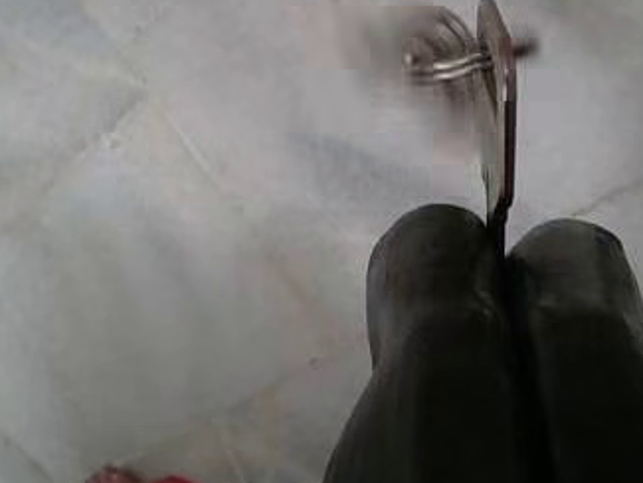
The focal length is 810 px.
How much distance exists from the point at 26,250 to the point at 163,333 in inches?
6.33

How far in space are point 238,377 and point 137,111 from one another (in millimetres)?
267

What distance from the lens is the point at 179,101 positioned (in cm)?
72.5

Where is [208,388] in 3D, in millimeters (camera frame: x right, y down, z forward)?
(-109, 145, 822)

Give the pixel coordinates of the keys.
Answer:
(485, 90)

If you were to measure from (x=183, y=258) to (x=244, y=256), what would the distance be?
6.3 cm

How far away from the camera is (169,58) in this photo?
28.12 inches

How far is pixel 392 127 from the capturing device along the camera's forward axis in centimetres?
66.3

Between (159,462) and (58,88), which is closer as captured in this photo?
(58,88)

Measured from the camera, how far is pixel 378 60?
649mm

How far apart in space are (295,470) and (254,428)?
0.059 metres

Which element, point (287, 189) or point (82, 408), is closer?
point (287, 189)

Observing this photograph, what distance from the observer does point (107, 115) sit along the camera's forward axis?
755mm

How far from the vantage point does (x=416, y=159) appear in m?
0.665

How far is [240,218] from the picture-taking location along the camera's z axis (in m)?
0.742

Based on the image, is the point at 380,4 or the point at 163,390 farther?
the point at 163,390

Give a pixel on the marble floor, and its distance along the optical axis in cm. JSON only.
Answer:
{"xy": [58, 149], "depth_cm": 78.6}

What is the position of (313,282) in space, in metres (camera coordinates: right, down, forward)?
(-0.006, 0.036, 0.737)

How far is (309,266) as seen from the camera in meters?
0.733
